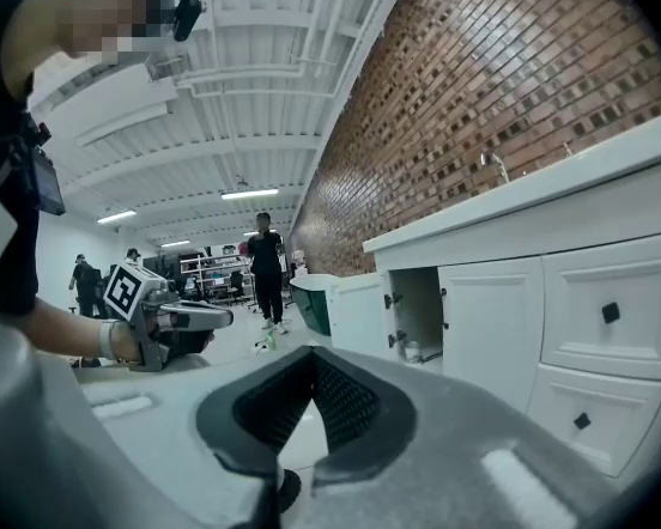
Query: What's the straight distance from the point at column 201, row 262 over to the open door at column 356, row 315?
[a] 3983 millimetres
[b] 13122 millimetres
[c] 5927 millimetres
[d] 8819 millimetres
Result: c
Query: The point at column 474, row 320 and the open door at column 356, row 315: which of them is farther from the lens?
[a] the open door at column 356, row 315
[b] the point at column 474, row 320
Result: a
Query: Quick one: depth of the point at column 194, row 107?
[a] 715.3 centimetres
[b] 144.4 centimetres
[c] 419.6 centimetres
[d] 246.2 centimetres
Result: b
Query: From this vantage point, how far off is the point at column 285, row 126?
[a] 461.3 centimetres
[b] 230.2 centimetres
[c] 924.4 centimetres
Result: b
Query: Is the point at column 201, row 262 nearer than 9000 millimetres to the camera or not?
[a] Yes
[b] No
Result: a
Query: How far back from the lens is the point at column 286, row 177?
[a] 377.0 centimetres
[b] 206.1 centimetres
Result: a
